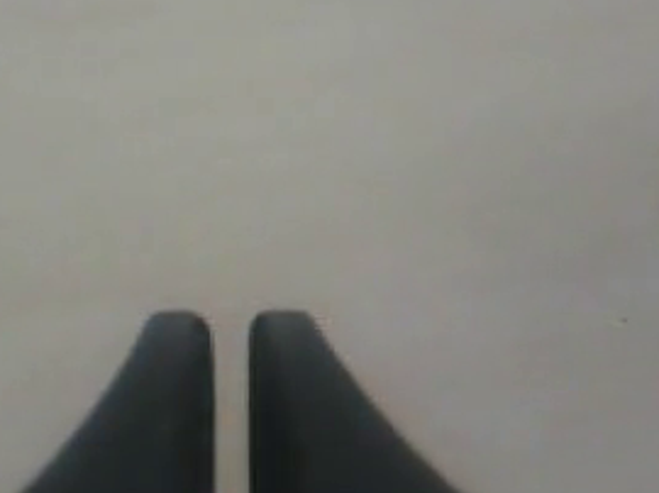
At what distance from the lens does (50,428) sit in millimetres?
375

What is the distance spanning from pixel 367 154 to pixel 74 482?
38.7 centimetres

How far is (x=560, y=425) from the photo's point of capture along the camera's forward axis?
0.35 metres

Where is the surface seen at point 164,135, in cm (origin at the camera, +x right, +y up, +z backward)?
(-6.8, 4.6, -49.2)

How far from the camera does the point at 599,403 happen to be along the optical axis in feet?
1.18

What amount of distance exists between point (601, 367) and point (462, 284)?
0.06 metres

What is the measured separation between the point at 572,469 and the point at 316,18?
279 mm

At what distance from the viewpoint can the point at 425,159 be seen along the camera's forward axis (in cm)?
45.8

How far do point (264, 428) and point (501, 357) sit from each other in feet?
0.95

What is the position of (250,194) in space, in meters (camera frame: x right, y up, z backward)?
(-0.030, 0.020, -0.454)

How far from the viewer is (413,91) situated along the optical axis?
1.624 feet

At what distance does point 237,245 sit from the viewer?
432 millimetres

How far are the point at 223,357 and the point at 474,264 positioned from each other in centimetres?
31.5

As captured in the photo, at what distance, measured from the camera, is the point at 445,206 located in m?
0.43

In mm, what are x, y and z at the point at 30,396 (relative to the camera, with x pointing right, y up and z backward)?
(-96, -48, -386)

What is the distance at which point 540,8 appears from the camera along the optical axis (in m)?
0.53

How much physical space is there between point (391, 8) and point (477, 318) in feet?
0.69

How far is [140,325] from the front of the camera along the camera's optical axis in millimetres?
406
